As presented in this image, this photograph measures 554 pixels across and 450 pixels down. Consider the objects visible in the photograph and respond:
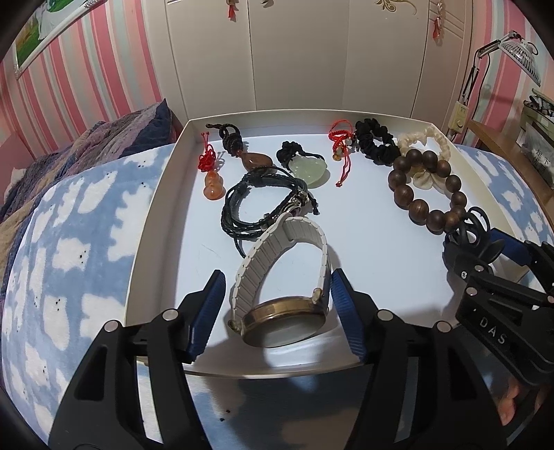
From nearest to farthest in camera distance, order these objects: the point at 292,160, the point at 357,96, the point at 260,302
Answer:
the point at 260,302
the point at 292,160
the point at 357,96

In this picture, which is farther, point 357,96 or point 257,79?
point 357,96

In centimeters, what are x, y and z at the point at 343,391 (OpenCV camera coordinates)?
(4.0, 10.1, 9.2)

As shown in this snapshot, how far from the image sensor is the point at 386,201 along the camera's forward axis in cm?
17.8

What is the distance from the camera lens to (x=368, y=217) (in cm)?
16.8

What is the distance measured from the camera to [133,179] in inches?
8.08

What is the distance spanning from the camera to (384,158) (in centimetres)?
20.6

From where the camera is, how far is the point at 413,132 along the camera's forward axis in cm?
23.8

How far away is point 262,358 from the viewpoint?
10.7cm

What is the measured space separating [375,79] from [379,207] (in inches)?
36.67

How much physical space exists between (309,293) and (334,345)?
0.039m

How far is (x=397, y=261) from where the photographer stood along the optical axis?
0.143m

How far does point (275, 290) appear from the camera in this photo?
5.29 inches

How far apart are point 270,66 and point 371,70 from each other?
0.452 metres

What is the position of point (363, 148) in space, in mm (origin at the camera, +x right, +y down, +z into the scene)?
(96, -80, 213)

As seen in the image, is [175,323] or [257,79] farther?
[257,79]

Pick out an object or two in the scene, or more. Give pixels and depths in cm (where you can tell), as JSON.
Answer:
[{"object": "watch", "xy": [282, 320], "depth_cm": 8.7}, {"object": "red cord charm", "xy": [341, 149]}, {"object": "white shallow tray", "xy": [162, 194], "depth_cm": 15.2}, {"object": "black leather cord bracelet", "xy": [262, 204]}, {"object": "green jade pendant", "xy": [306, 169], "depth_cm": 19.0}, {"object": "brown pendant", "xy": [255, 161], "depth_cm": 19.6}]

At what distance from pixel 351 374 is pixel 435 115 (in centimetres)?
134.1
